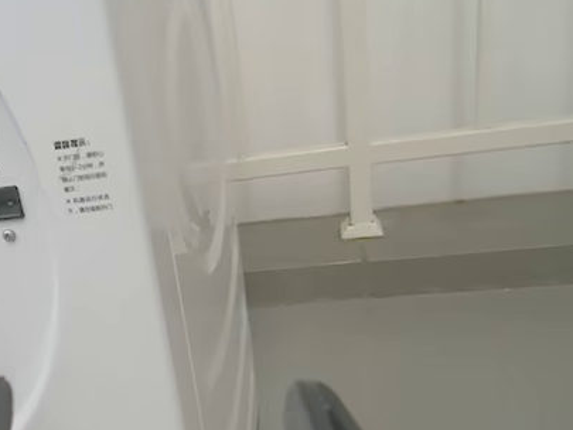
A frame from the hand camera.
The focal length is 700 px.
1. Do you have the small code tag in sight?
no
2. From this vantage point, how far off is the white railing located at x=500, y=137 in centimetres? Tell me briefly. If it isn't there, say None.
The depth is 122 centimetres.
